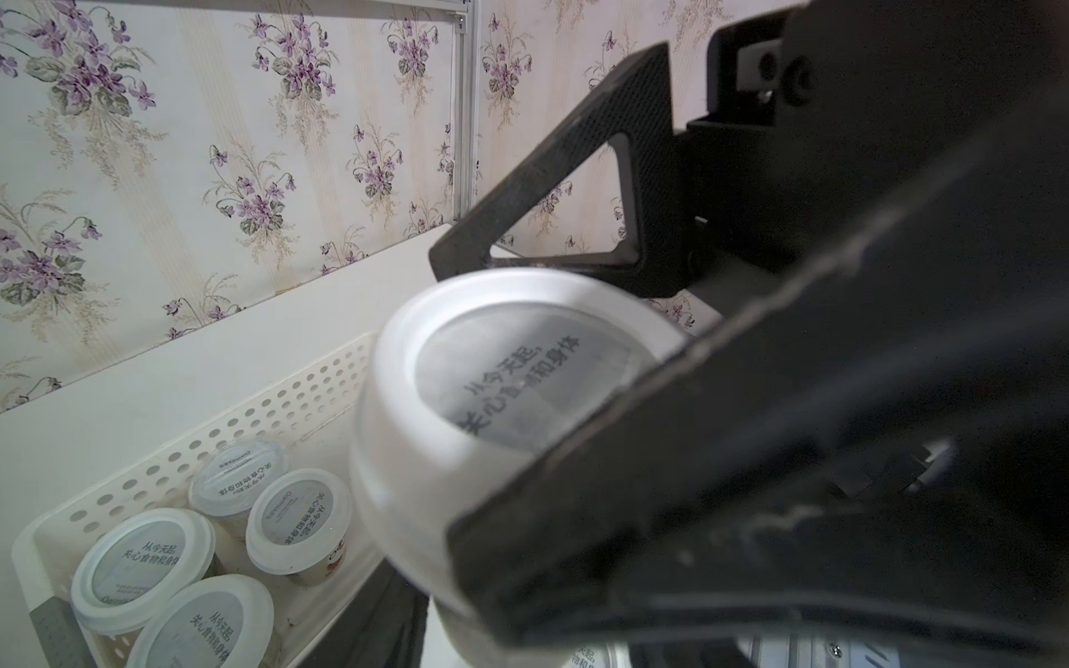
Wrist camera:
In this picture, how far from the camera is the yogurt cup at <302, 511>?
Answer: Around 29.0 cm.
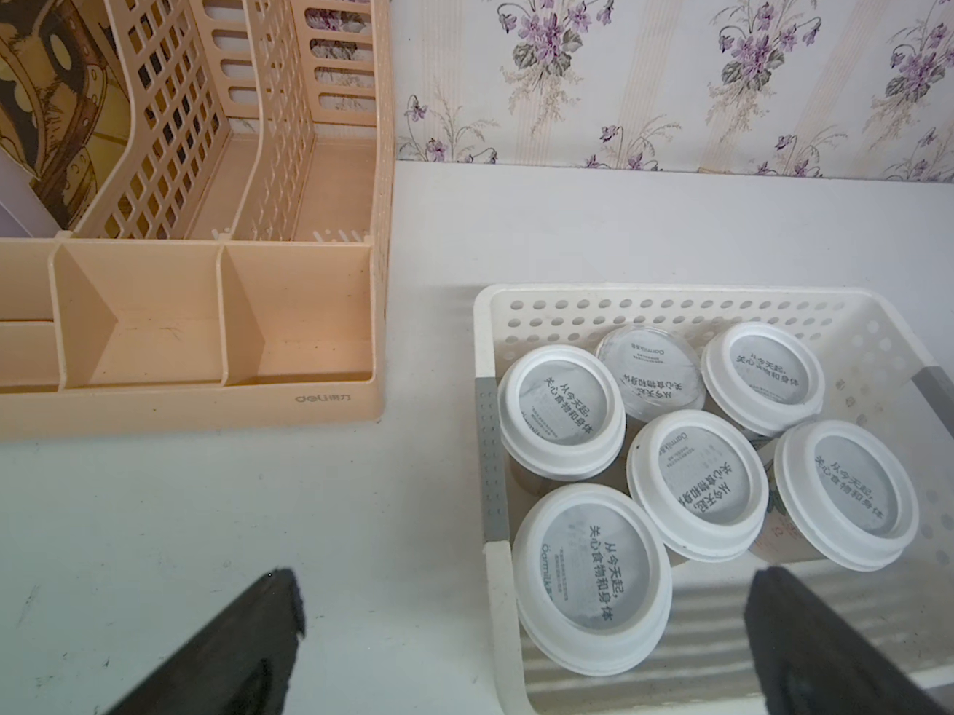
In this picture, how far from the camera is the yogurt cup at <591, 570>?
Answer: Around 21.9 cm.
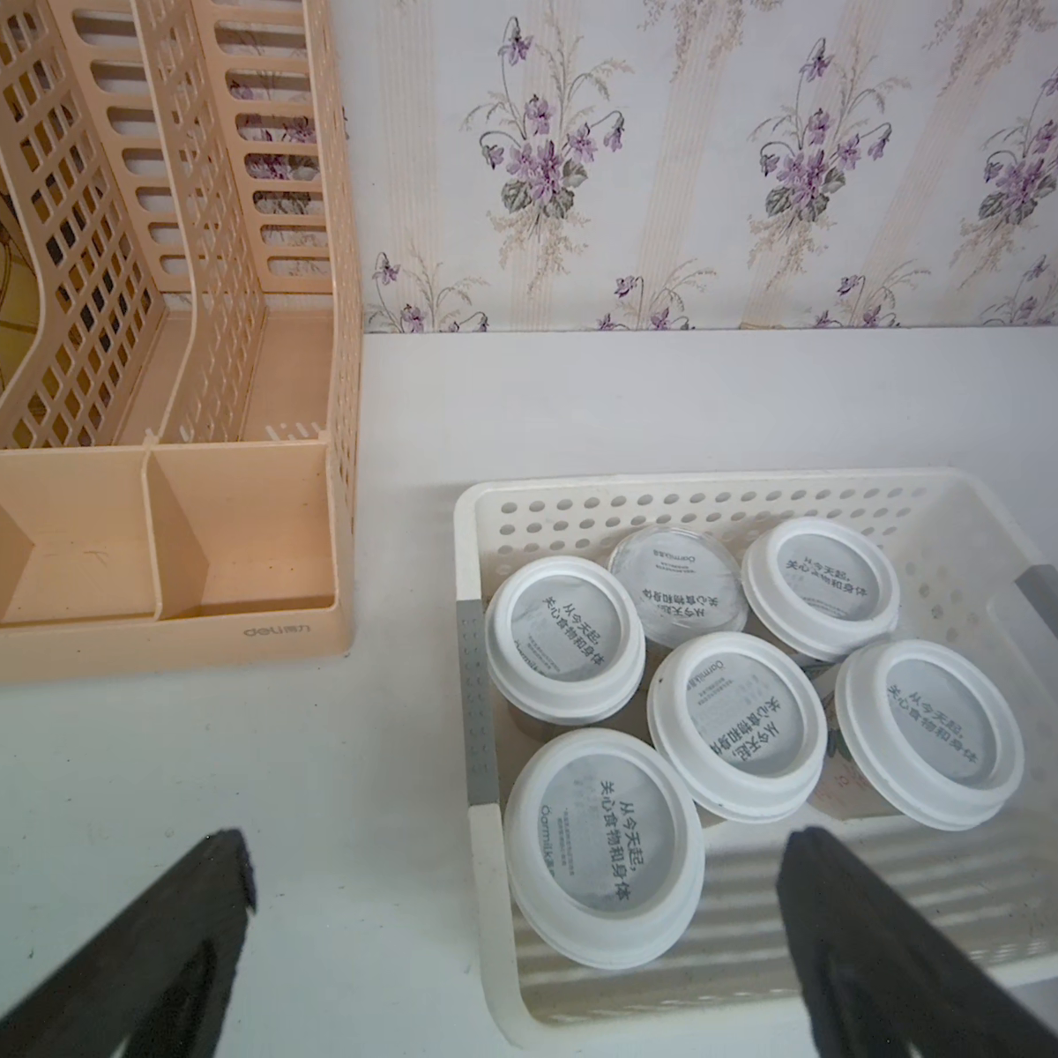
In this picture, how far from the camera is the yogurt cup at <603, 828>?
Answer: Around 21.6 cm.
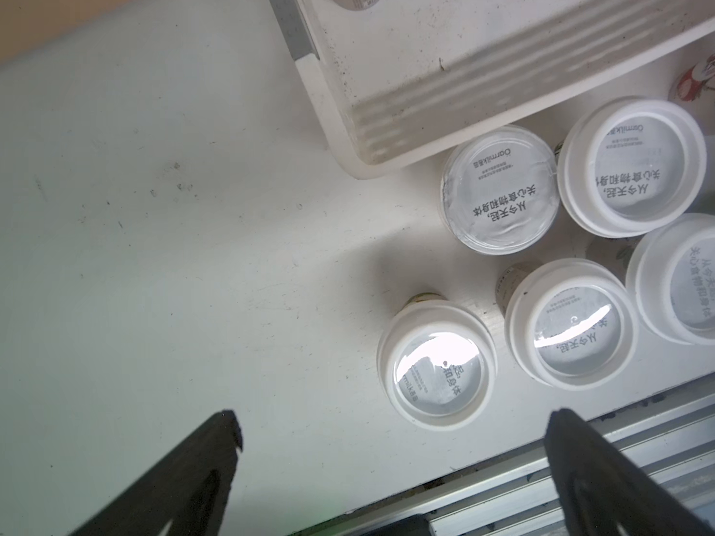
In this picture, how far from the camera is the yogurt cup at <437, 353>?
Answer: Around 18.3 cm.
